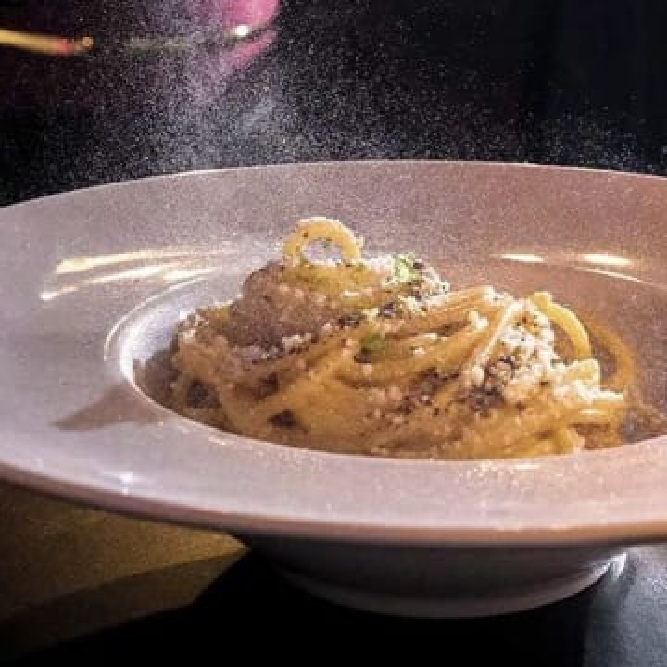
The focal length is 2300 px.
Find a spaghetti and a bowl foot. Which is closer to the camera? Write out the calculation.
Spaghetti: pixel (393, 362), depth: about 63.4 cm
Bowl foot: pixel (454, 603), depth: about 53.1 cm
Comparison: 53.1 < 63.4
Answer: bowl foot
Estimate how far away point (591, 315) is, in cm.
67.7
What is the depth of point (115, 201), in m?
0.690
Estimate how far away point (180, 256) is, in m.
0.683
